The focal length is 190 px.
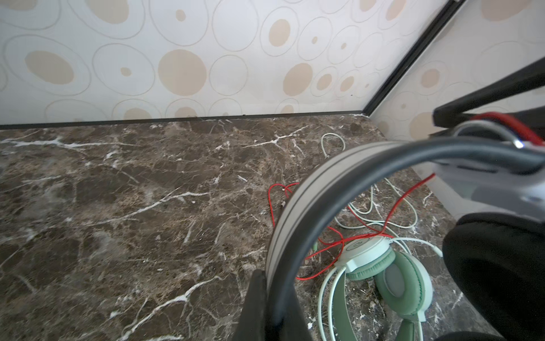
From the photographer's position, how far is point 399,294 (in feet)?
1.158

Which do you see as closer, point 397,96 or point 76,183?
point 76,183

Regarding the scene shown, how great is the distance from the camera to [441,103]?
0.652m

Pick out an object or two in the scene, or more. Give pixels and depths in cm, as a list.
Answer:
- white headband (285, 212): 7.9 cm

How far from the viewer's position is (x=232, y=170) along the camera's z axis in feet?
1.492

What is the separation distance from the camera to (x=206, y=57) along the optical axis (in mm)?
442

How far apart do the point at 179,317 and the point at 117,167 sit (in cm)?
28.5

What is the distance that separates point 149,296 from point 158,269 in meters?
0.035

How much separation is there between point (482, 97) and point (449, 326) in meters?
0.509

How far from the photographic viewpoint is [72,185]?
33.8 cm

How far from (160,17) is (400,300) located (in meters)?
0.660

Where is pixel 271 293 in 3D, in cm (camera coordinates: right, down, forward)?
(0.0, 3.9, 6.6)

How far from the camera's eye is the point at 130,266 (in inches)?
11.81

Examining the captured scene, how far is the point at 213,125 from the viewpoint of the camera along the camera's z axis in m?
0.517

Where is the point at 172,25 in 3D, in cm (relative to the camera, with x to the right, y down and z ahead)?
(-19.1, -26.6, 37.2)

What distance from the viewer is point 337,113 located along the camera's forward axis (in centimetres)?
75.8

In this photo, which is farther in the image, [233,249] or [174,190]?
[174,190]
